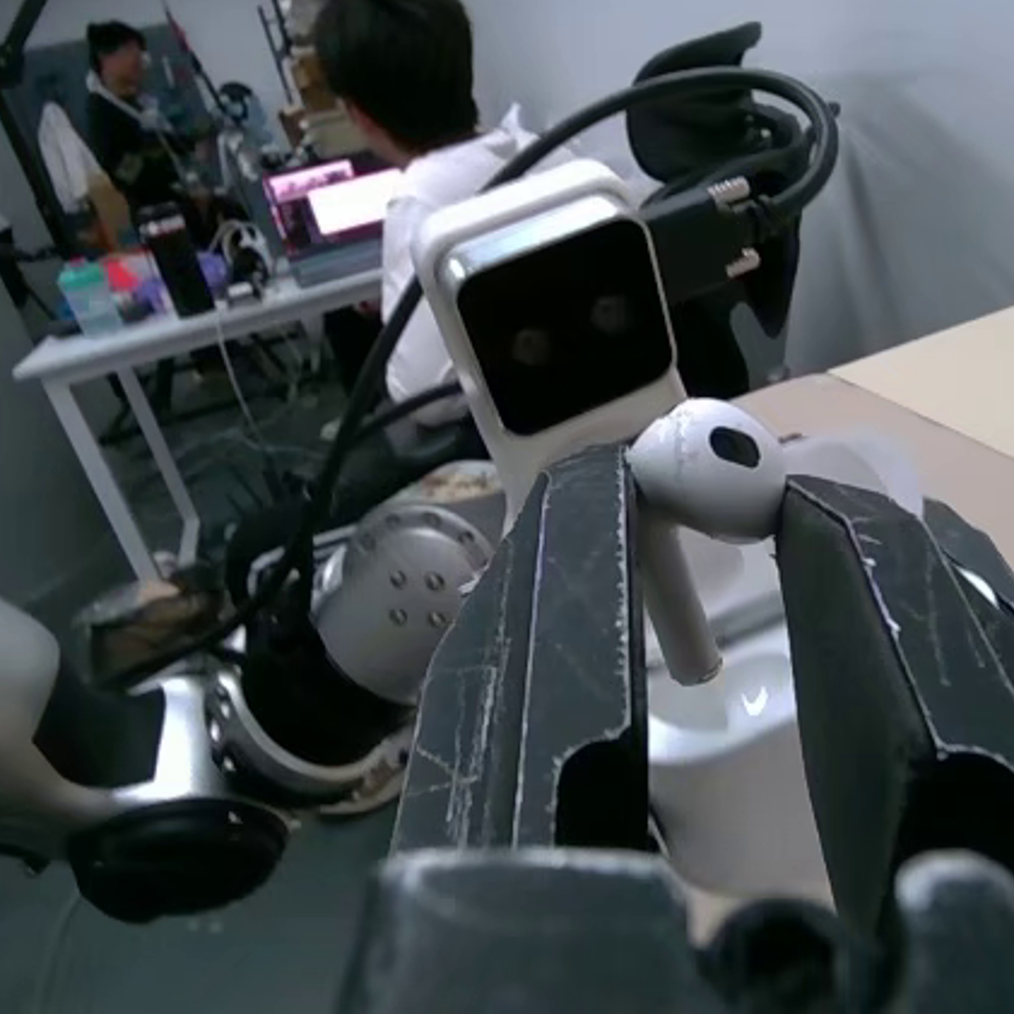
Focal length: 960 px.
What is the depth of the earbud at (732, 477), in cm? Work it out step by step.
Real size ≈ 1.6 cm
Edge pixels: (644, 433), (782, 502)
Size in the image = √((782 - 644)² + (502 - 433)²) = 154 px
Depth = focal length × real size / size in the image = 960 × 1.6 / 154 = 10.0 cm
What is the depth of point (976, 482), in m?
0.591
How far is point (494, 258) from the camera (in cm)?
18.1
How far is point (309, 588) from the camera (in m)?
0.294
